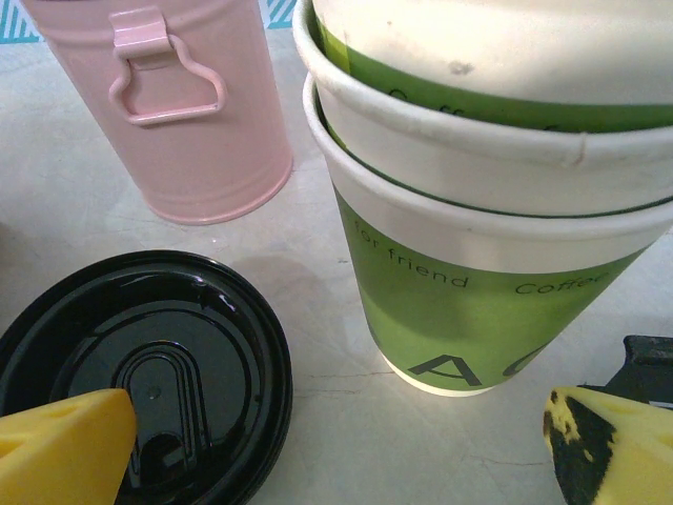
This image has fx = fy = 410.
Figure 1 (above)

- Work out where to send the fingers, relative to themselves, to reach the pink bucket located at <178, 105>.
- Shift 0.065 meters to the left, 0.053 meters up and 0.110 meters forward.
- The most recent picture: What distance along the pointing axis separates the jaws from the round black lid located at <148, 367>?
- 0.042 meters.
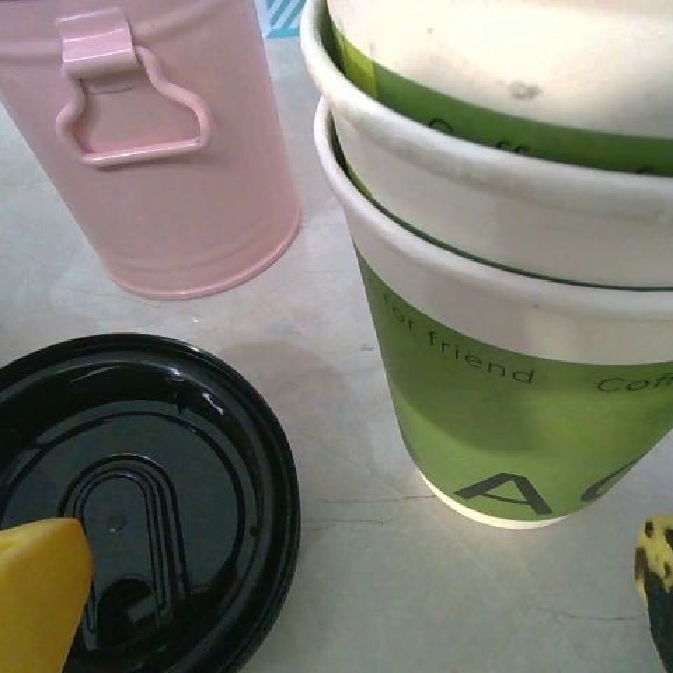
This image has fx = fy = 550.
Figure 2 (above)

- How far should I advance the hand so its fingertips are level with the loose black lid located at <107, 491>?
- About 0.042 meters.
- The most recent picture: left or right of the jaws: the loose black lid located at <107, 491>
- Left, I think.
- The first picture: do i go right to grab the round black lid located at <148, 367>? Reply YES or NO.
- NO.
